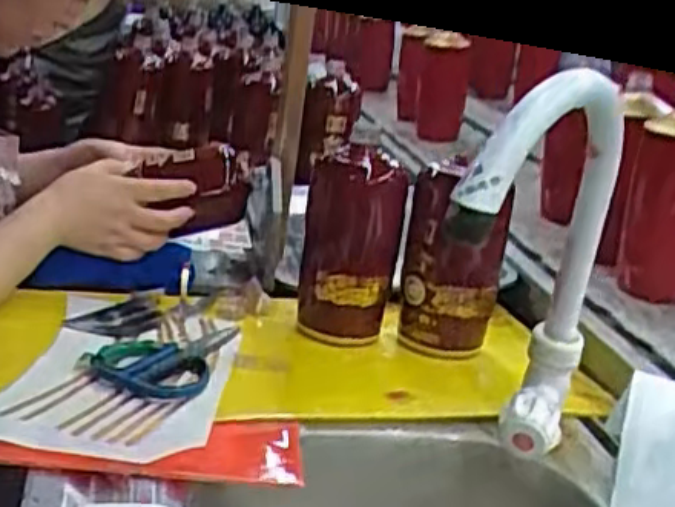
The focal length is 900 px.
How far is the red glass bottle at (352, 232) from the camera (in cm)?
82.7
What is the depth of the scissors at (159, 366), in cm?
73.9
